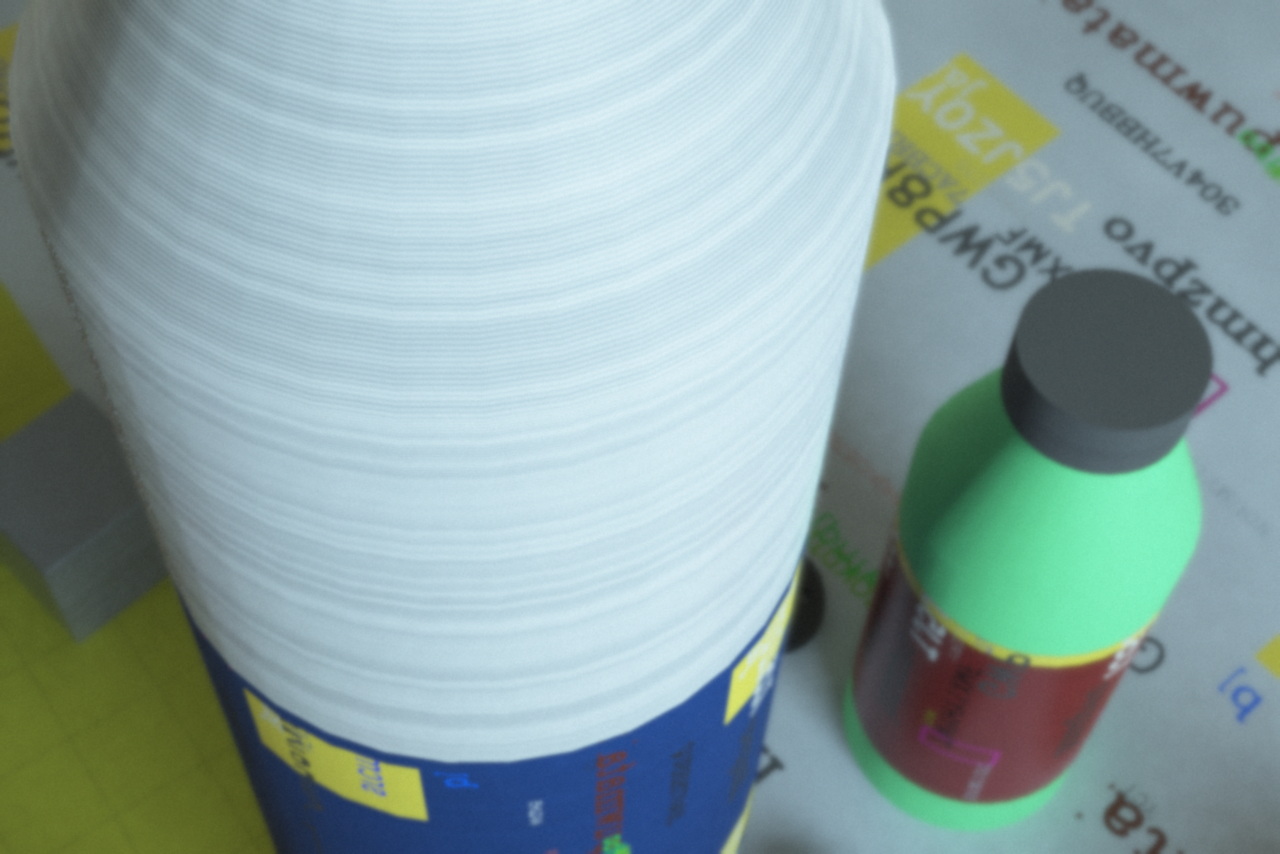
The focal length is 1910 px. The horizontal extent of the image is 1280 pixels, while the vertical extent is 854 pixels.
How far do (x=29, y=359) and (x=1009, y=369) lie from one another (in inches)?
9.96

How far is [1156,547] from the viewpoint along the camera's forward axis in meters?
0.309

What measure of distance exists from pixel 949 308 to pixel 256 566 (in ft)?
0.954

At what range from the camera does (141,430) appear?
0.195 meters

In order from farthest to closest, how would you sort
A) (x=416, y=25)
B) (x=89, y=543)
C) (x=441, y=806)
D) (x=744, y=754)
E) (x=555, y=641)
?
(x=89, y=543) → (x=744, y=754) → (x=441, y=806) → (x=555, y=641) → (x=416, y=25)

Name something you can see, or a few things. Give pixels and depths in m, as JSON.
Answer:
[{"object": "bottle", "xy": [1031, 552], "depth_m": 0.307}]

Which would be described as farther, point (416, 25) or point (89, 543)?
point (89, 543)

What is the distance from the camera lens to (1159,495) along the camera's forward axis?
303 millimetres

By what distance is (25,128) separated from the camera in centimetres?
18.0

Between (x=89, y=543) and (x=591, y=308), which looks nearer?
(x=591, y=308)

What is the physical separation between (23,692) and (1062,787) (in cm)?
21.9

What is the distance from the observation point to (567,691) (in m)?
0.220

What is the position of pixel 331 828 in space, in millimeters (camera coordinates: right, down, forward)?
(-43, 56, 268)

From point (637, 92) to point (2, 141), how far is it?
0.368m

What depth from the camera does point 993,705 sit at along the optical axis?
0.343 meters

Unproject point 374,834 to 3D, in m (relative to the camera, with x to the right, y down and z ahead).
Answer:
(-0.036, 0.056, 0.262)

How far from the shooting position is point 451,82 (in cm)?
15.3

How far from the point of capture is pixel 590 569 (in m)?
0.196
